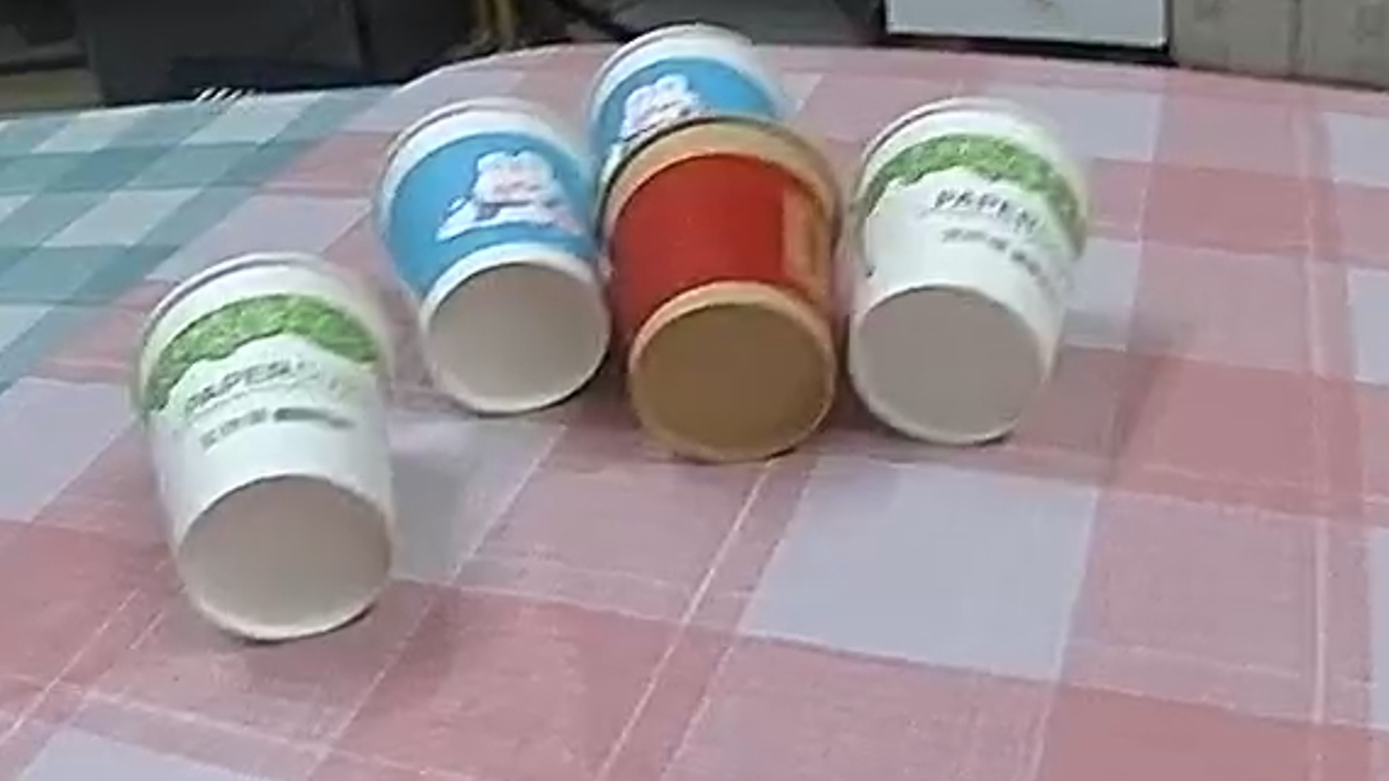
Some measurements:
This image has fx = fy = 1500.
Find the depth of the red paper cup near 714,220. Answer: Maybe 39.5 cm.
I'd like to know the width of the red paper cup near 714,220. Answer: About 6.1 cm.
